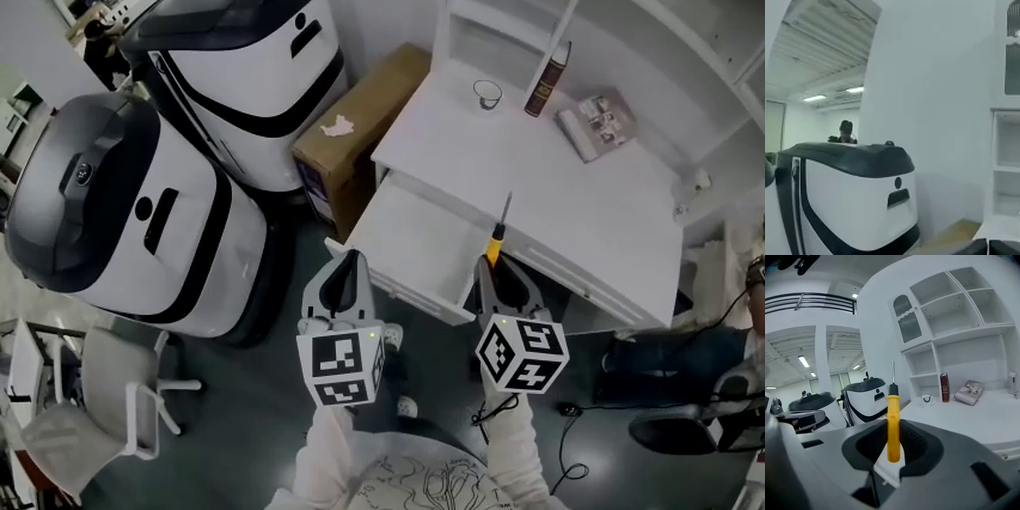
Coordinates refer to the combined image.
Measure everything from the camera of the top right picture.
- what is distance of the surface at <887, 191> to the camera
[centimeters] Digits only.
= 76.8
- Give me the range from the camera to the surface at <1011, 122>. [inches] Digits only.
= 30.5
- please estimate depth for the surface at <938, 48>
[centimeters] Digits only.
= 123.2
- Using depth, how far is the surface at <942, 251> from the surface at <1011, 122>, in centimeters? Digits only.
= 90.2
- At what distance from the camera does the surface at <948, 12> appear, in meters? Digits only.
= 1.240
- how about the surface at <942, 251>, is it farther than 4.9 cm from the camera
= yes
